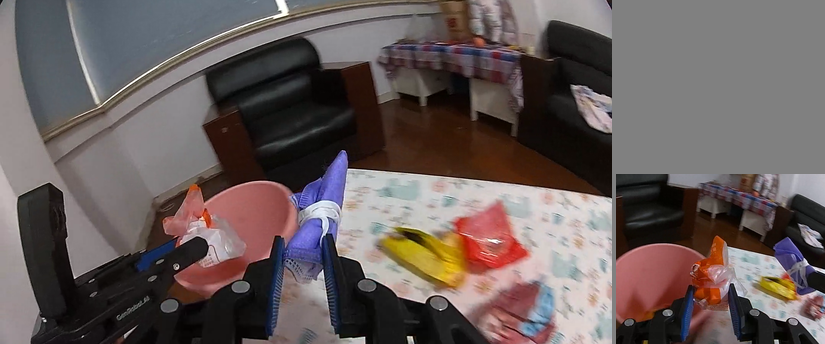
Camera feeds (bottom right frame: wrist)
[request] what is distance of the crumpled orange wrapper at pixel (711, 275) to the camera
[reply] The crumpled orange wrapper at pixel (711, 275) has a depth from the camera of 11.3 centimetres.
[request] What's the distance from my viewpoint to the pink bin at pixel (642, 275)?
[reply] As far as I can tell, the pink bin at pixel (642, 275) is 30.3 centimetres from the camera.
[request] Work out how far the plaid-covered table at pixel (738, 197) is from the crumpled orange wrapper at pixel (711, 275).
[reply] The distance from the plaid-covered table at pixel (738, 197) to the crumpled orange wrapper at pixel (711, 275) is 171.6 centimetres.
